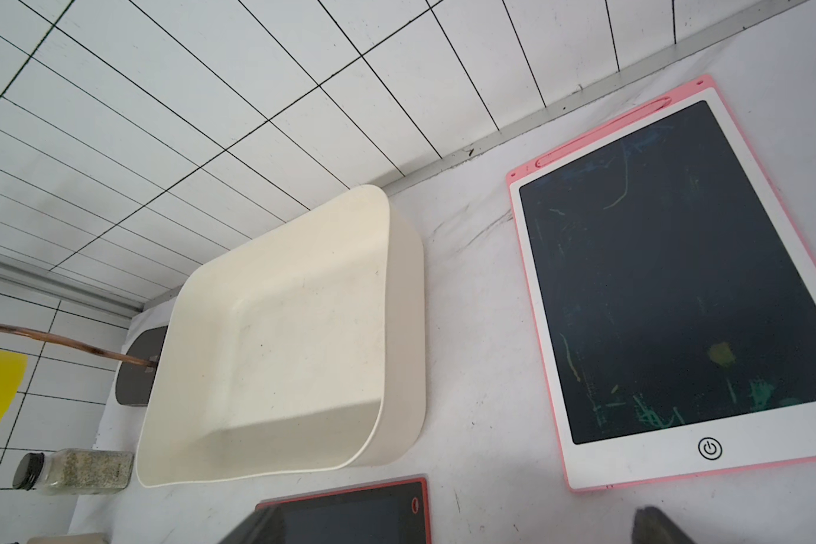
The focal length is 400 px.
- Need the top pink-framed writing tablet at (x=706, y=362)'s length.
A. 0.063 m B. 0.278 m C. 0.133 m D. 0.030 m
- B
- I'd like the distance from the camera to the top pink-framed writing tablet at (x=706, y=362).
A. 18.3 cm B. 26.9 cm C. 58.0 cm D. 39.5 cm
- B
